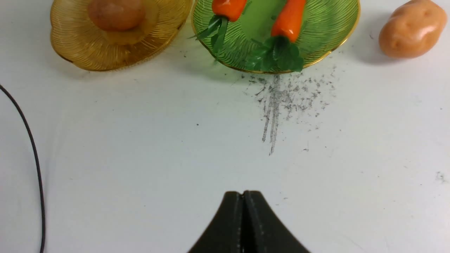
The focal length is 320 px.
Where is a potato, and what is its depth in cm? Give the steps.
Location: (413, 28)
Opposite edges: (391, 15), (434, 45)
Size in pixels = √((434 − 391)² + (45 − 15)²) = 52 px
Physical size ≈ 6.7 cm
Depth = focal length × physical size / size in pixels = 320 × 6.7 / 52 = 41.2 cm
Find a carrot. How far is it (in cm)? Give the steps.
Location: (286, 27)
Opposite edges: (278, 15), (301, 22)
Size in pixels = √((301 − 278)² + (22 − 15)²) = 24 px
Physical size ≈ 3.6 cm
Depth = focal length × physical size / size in pixels = 320 × 3.6 / 24 = 48.0 cm
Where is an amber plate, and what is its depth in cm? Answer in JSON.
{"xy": [102, 51], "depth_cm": 54.4}
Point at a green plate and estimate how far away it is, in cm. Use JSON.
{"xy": [330, 15], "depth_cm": 48.8}
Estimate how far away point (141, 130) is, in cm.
48.8
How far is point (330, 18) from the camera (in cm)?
48.7
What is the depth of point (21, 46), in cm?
59.6
